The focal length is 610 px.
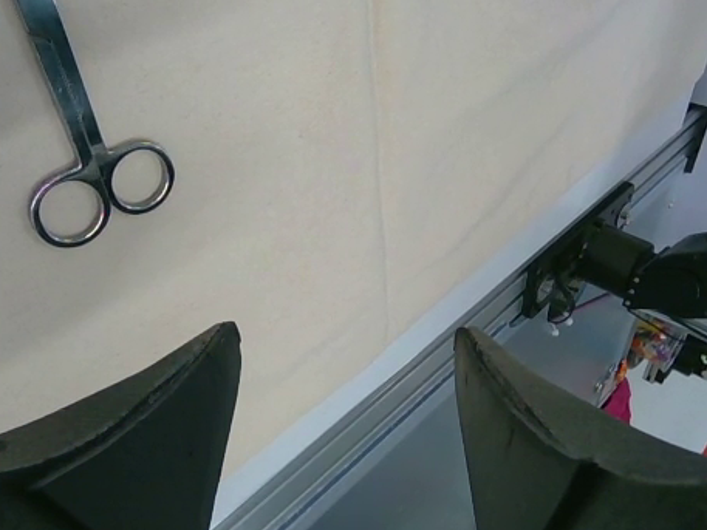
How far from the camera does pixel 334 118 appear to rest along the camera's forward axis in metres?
0.282

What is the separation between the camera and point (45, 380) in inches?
9.16

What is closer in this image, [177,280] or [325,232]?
[177,280]

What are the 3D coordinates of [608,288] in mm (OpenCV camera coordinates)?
(251, 23, 589)

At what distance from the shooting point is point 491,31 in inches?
13.43

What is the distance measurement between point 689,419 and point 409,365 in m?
2.543

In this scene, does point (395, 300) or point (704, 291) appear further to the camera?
point (704, 291)

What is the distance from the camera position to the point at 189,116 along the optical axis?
228 millimetres

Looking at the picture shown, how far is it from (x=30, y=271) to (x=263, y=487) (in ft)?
0.749

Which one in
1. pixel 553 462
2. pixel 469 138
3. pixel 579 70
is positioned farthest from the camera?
pixel 579 70

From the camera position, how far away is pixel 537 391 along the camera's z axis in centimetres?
9.8

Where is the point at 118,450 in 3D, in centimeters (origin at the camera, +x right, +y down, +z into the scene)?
(-3.0, 2.4, 7.9)

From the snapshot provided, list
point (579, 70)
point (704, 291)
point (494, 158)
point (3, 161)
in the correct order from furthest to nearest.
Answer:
1. point (704, 291)
2. point (579, 70)
3. point (494, 158)
4. point (3, 161)

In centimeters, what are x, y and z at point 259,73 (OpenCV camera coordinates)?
(-3.7, -7.6, 24.2)

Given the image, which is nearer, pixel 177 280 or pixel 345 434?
pixel 177 280

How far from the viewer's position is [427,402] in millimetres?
511

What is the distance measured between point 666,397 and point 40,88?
2281mm

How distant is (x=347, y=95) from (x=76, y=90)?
4.91 inches

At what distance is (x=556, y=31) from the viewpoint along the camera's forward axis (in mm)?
394

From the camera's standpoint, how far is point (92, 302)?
0.232m

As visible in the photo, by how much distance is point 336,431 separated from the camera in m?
0.419

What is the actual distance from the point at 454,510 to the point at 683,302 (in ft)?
1.172

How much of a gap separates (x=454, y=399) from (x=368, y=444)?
0.384 feet
